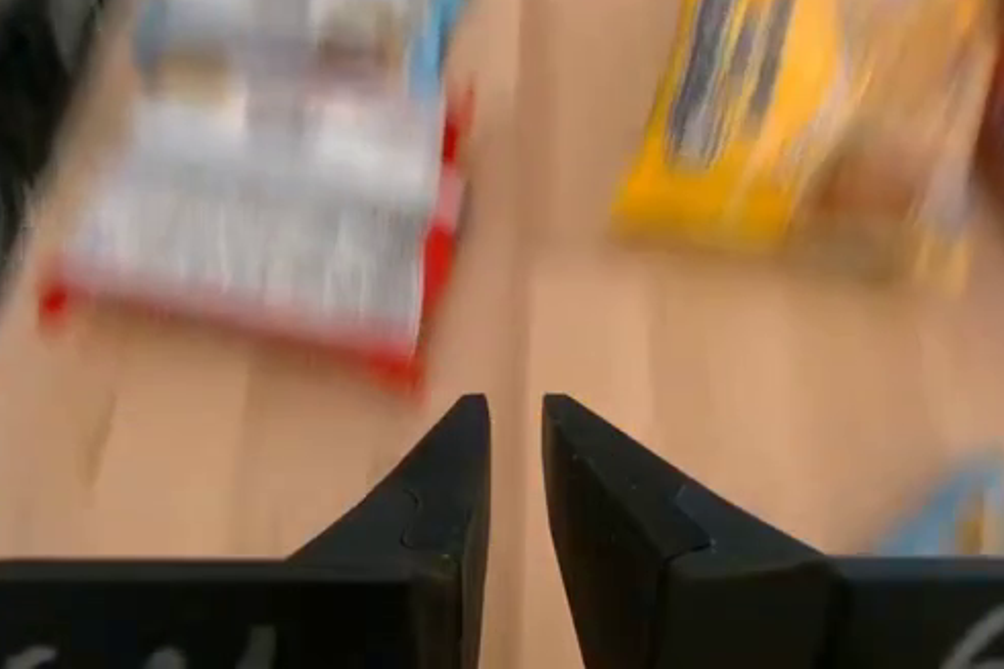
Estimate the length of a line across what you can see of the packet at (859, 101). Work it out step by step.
Physical size ≈ 10.5 cm
Edges: (668, 74), (978, 118)
Apparent size = √((978 − 668)² + (118 − 74)²) = 313 px
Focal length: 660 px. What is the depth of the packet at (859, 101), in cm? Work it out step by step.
Depth = focal length × physical size / apparent size = 660 × 10.5 / 313 = 22.1 cm
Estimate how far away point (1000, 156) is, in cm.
24.2
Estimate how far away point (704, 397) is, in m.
0.212
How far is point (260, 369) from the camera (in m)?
0.219
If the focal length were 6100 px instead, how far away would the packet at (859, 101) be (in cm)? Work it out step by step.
Depth = focal length × physical size / apparent size = 6100 × 10.5 / 313 = 204.6 cm
